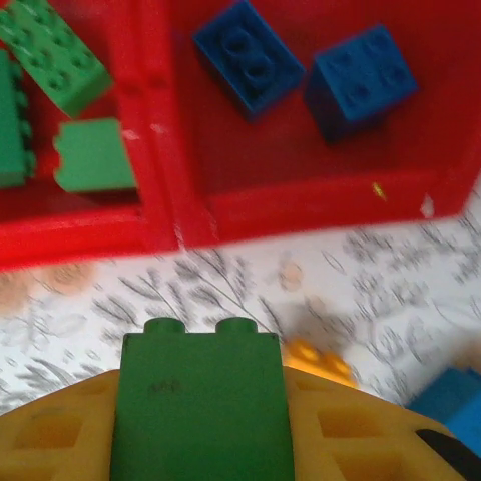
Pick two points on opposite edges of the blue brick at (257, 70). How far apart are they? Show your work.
True size ~ 5.0 cm
Edge pixels: (216, 18), (280, 99)
Apparent size = sqrt((280 - 216)**2 + (99 - 18)**2) = 103 px
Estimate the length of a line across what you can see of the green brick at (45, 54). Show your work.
True size ~ 3.1 cm
Edge pixels: (27, 71), (72, 31)
Apparent size = sqrt((72 - 27)**2 + (71 - 31)**2) = 60 px
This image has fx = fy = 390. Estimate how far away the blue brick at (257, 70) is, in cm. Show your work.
Distance = focal length * true size / apparent size = 390 * 5.0 / 103 = 18.9 cm
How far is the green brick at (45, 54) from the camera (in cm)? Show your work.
Distance = focal length * true size / apparent size = 390 * 3.1 / 60 = 20.1 cm
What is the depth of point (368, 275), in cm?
19.6
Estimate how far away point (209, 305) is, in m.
0.20
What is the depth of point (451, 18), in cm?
13.9
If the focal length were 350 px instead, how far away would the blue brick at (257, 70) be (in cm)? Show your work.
Distance = focal length * true size / apparent size = 350 * 5.0 / 103 = 17.0 cm
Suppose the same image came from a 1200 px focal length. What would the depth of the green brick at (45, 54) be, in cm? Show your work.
Distance = focal length * true size / apparent size = 1200 * 3.1 / 60 = 62.0 cm
